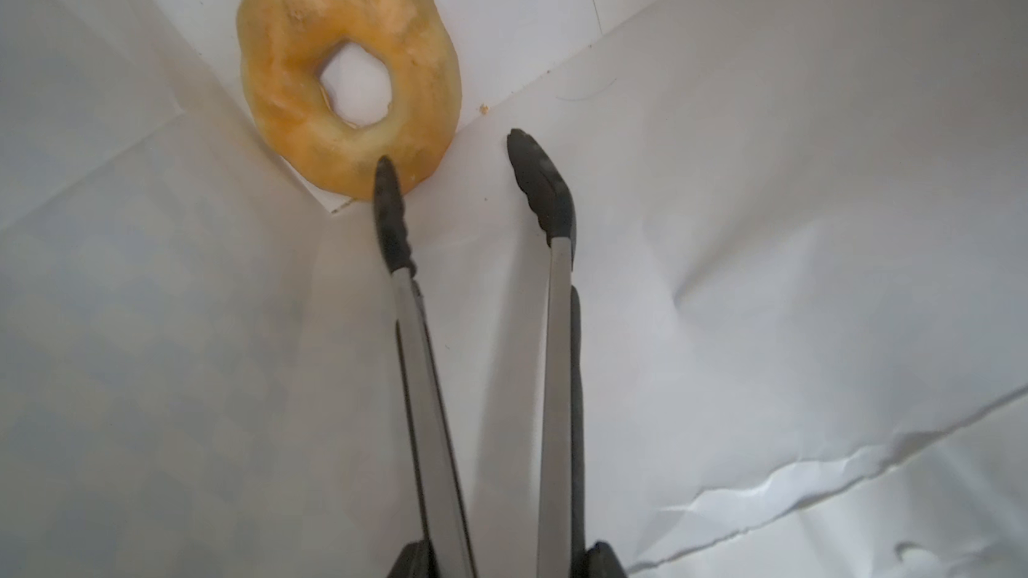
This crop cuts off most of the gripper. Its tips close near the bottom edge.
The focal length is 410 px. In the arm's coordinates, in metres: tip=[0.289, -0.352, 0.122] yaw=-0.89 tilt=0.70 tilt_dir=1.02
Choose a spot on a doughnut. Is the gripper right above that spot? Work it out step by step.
Doughnut: pixel (299, 18)
Where the gripper would land: (503, 574)
Offset right in the image ≈ -0.093 m
Offset up in the image ≈ 0.186 m
Image right, in the arm's axes = (cos(yaw), sin(yaw)) = (cos(-0.89), sin(-0.89)) = (0.629, -0.777)
Image up, in the arm's axes = (-sin(yaw), cos(yaw)) = (0.777, 0.629)
Move = offset right × image right + offset up × image up = -0.093 × (0.629, -0.777) + 0.186 × (0.777, 0.629) = (0.086, 0.189) m
Target = tip + move = (0.289, -0.352) + (0.086, 0.189) = (0.375, -0.163) m
Length of the move = √(0.086² + 0.189²) = 0.208 m
Lined up (within 0.02 m)? 0.208 ≥ 0.02, so no
